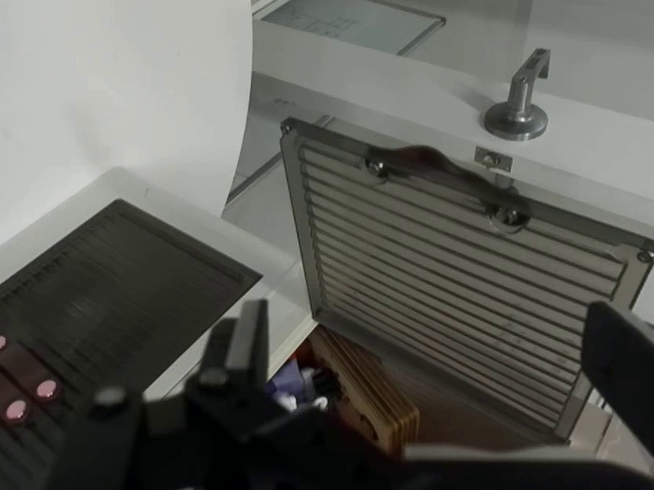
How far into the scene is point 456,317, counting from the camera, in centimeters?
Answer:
about 36.3 cm
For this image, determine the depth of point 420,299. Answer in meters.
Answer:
about 0.368 m
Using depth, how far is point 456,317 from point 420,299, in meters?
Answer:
about 0.025 m
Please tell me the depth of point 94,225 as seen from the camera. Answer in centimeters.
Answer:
about 55.9 cm
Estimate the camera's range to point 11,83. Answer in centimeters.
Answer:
about 48.3 cm
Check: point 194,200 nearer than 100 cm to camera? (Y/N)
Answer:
Y
